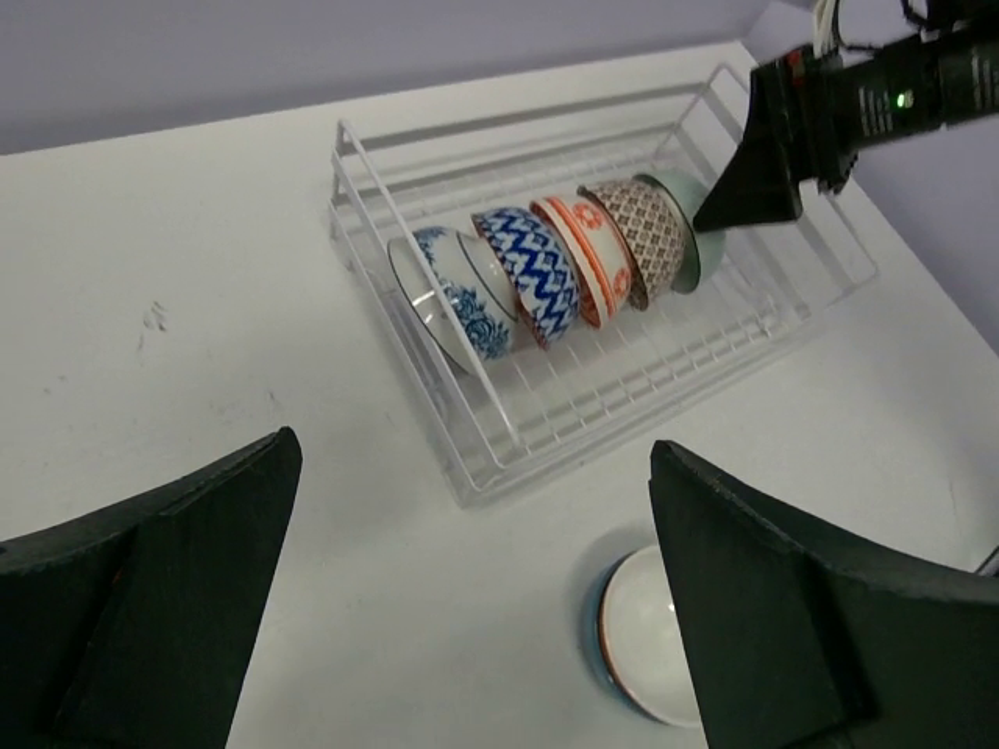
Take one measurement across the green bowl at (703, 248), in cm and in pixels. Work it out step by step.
Real size ~ 9.3 cm
Edges: (668, 171), (704, 279)
Apparent size = sqrt((704 - 668)**2 + (279 - 171)**2) = 114 px
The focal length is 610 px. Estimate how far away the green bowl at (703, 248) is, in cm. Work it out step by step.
Distance from the camera = focal length * real size / apparent size = 610 * 9.3 / 114 = 49.8 cm
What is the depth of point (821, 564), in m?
0.07
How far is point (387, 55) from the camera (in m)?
0.59
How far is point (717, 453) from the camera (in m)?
0.56
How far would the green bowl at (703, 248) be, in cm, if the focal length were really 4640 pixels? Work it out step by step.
Distance from the camera = focal length * real size / apparent size = 4640 * 9.3 / 114 = 378.5 cm
